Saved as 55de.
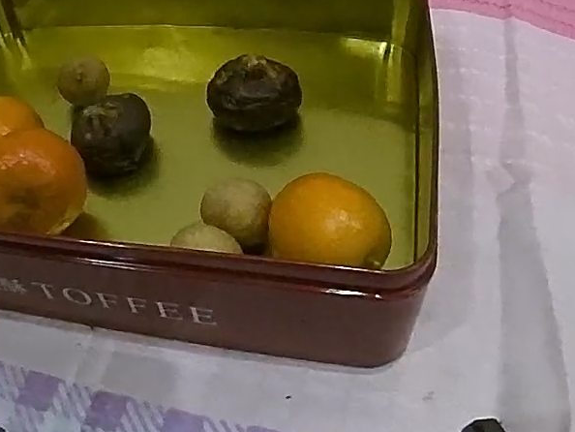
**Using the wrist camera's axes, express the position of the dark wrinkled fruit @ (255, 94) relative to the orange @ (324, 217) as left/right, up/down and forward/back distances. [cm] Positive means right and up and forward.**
(-1.9, +5.4, +5.4)

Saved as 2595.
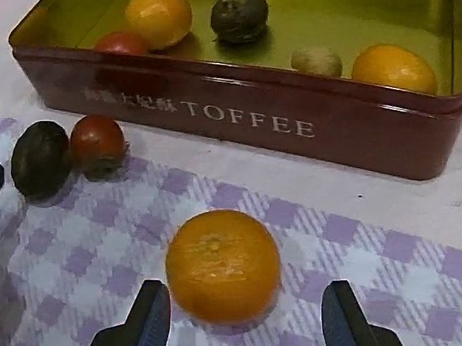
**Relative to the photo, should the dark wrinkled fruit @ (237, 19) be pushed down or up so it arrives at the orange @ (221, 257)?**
down

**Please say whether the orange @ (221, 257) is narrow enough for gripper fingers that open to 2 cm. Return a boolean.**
False

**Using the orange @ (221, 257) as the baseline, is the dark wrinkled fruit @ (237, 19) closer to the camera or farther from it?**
farther

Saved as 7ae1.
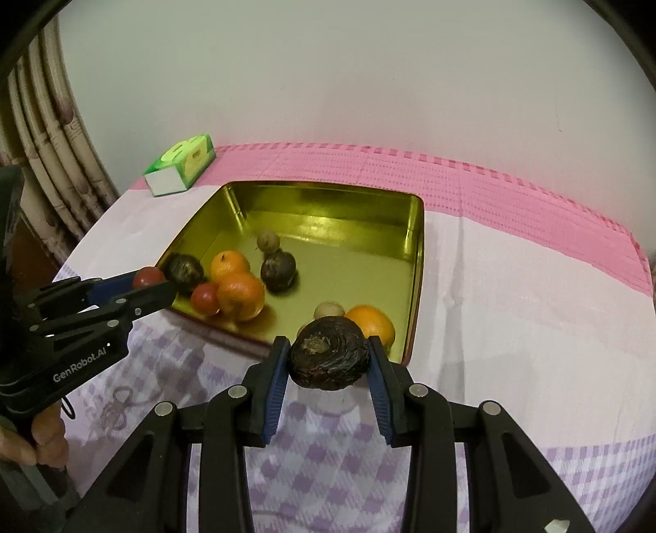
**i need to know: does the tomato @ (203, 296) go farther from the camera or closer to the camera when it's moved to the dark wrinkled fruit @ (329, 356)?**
closer

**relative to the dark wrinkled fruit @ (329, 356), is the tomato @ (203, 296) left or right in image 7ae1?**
left

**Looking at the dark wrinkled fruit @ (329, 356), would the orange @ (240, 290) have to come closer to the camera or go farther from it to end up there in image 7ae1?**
closer

